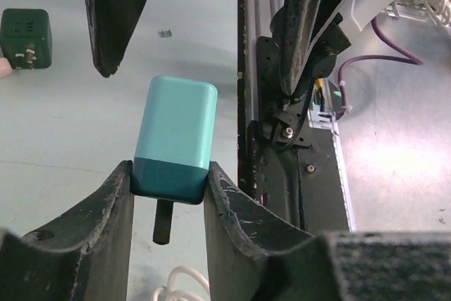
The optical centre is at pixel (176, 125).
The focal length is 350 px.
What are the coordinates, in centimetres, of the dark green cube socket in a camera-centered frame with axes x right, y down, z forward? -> (-18.9, -12.4, 43.8)
